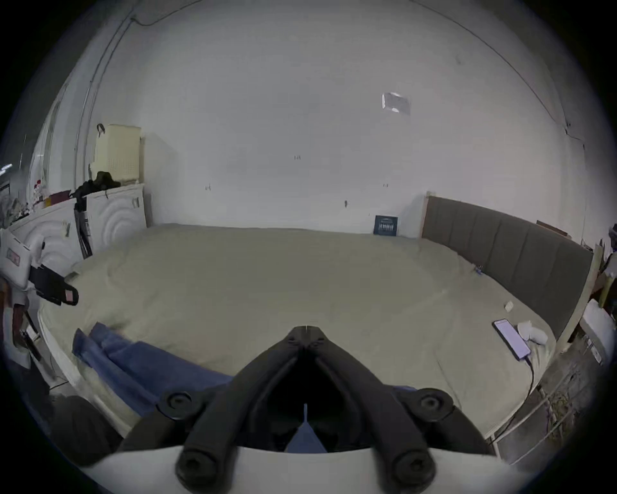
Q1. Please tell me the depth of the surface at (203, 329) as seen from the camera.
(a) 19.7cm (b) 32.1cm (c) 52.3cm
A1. b

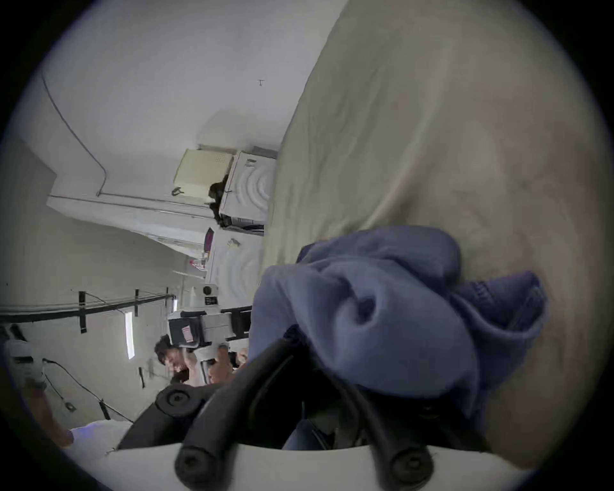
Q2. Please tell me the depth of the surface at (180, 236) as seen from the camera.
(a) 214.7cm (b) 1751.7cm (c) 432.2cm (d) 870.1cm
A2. a

